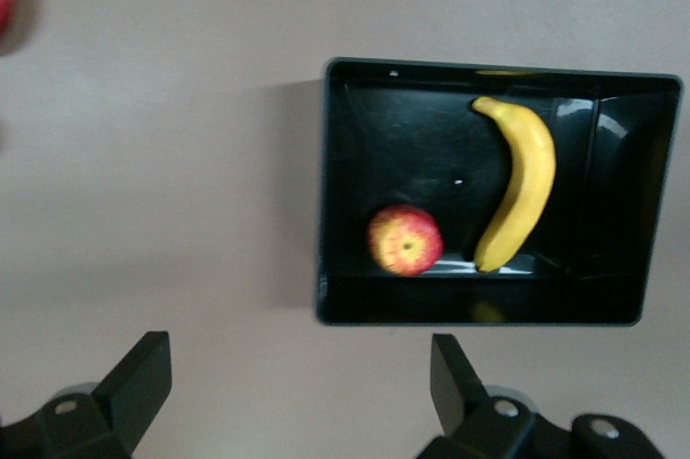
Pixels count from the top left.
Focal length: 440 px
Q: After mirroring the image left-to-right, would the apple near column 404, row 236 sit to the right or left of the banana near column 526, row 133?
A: right
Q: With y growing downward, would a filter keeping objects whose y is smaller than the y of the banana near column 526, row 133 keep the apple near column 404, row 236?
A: no
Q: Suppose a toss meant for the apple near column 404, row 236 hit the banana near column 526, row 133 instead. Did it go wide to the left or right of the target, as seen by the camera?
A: right
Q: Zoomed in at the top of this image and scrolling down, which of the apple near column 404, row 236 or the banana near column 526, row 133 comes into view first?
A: the banana
